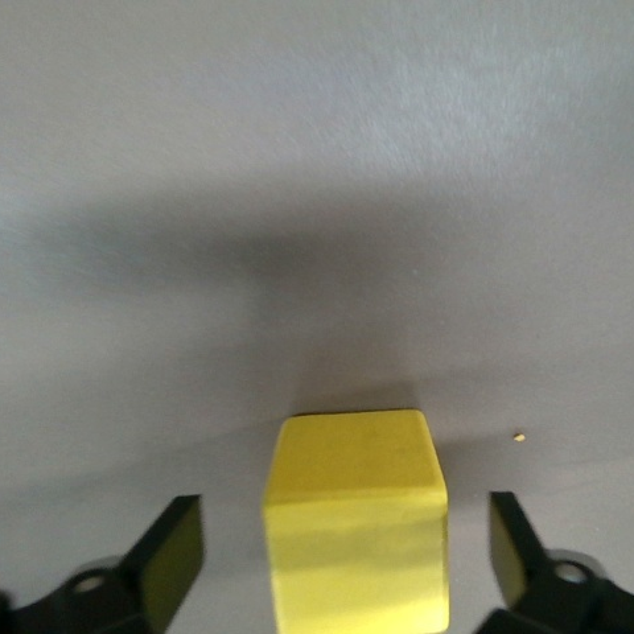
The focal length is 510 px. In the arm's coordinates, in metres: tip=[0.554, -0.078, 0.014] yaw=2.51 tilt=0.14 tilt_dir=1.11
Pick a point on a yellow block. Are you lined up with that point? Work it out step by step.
Yellow block: at (357, 492)
Going straight down, the gripper lands at: (346, 505)
Error right in the picture ≈ 0.004 m
Error up in the picture ≈ 0.023 m
Picture right, in the arm's axes = (cos(yaw), sin(yaw)) = (cos(2.51), sin(2.51)) = (-0.807, 0.590)
Picture up, in the arm's axes = (-sin(yaw), cos(yaw)) = (-0.590, -0.807)
Move = error right × picture right + error up × picture up = 0.004 × (-0.807, 0.590) + 0.023 × (-0.590, -0.807) = (-0.017, -0.016) m
Target = tip + move = (0.554, -0.078) + (-0.017, -0.016) = (0.537, -0.094) m
Distance to move = √((-0.017)² + (-0.016)²) = 0.023 m
Lined up (within 0.02 m)? 0.023 ≥ 0.02, so no
